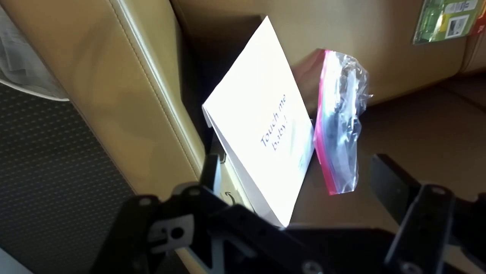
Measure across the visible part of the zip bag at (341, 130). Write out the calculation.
Physical size ~ 25.7 cm
Edges: (337, 194), (347, 55)
Size in the image = sqrt((347 - 337)**2 + (194 - 55)**2) = 139 px
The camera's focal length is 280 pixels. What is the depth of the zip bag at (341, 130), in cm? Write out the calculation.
Distance = focal length * physical size / size in the image = 280 * 25.7 / 139 = 51.8 cm
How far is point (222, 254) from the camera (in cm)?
9.9
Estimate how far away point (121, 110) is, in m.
0.299
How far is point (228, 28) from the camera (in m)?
0.477
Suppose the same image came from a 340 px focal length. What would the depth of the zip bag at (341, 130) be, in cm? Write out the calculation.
Distance = focal length * physical size / size in the image = 340 * 25.7 / 139 = 62.9 cm
